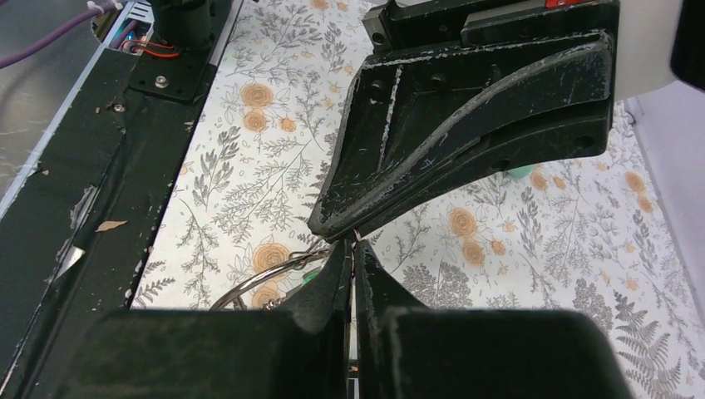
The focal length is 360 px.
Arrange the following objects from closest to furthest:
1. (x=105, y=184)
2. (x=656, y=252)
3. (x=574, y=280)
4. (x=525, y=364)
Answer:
(x=525, y=364)
(x=105, y=184)
(x=574, y=280)
(x=656, y=252)

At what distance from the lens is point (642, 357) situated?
0.44 meters

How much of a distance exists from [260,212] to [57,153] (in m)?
0.20

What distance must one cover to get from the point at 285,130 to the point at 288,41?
154 mm

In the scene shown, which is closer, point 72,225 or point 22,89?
point 72,225

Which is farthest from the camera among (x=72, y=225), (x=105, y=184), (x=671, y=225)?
(x=671, y=225)

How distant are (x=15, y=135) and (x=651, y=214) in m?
0.83

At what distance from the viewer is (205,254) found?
351 mm

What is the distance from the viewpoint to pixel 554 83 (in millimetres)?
122

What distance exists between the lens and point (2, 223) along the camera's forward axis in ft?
1.02

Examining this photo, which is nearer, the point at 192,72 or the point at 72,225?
the point at 72,225

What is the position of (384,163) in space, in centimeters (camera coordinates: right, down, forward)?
(1.2, -1.6, 14.8)

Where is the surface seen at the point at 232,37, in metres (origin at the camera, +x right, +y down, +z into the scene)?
(-0.166, -0.223, 0.481)

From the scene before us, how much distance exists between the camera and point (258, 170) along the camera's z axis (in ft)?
1.33

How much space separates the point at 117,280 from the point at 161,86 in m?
0.22

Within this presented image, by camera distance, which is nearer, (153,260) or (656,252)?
(153,260)

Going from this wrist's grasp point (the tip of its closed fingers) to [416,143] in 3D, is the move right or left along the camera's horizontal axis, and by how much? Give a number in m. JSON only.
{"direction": "right", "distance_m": 0.025}

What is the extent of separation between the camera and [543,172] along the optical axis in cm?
53.3

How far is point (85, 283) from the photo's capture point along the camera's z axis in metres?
0.31

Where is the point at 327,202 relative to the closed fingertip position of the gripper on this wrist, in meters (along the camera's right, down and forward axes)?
(-0.011, -0.019, 0.001)

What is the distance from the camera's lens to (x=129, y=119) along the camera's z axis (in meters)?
0.39

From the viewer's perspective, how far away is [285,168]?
41.7 centimetres

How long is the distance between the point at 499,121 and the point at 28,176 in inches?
16.26

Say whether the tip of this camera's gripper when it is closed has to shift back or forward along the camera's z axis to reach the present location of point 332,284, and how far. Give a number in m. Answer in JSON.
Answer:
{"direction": "back", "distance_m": 0.055}

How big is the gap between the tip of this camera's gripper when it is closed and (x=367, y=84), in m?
0.08

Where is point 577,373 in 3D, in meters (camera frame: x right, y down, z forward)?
(0.019, 0.014, 0.030)

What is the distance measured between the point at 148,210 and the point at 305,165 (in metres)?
0.17
